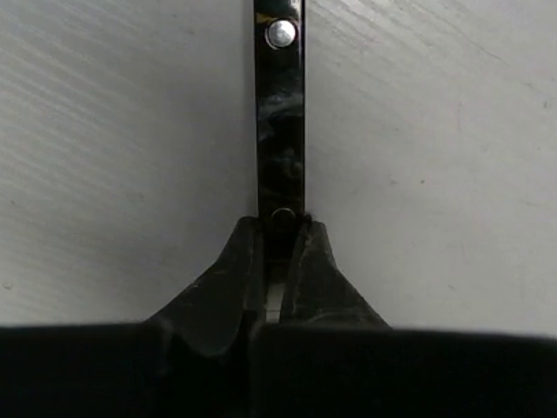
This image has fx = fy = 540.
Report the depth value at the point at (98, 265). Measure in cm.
15.2 centimeters.
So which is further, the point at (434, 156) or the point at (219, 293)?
The point at (434, 156).
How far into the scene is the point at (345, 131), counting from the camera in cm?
14.2 centimeters.
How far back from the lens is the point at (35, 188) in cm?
14.1 centimeters.
